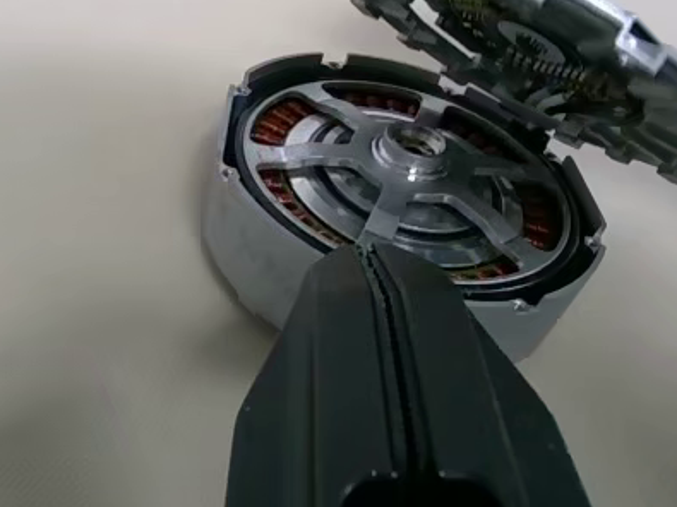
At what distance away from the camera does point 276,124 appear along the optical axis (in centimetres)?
16.9

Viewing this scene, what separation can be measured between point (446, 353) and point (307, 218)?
0.081m

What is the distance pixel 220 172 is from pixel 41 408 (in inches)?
2.37

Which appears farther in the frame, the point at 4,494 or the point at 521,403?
the point at 4,494

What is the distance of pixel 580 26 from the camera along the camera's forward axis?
0.396 ft

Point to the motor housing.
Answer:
[396, 211]

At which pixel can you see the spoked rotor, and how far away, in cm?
(400, 165), 16.3 cm

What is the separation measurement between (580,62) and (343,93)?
7.2cm

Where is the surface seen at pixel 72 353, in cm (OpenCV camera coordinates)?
(-4.8, 1.8, 12.1)

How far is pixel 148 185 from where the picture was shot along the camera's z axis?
158 mm

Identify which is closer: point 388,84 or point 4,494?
point 4,494

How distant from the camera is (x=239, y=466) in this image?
65 millimetres

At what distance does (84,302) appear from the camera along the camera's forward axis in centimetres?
13.0

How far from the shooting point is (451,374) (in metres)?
0.066

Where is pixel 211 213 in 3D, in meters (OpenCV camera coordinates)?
(-0.028, -0.009, 0.148)

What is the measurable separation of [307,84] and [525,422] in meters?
0.133

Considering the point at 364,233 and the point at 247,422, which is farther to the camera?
the point at 364,233

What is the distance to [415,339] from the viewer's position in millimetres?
69

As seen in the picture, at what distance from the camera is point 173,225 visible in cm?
15.2

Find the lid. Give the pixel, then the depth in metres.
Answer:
(544,40), 0.131 metres
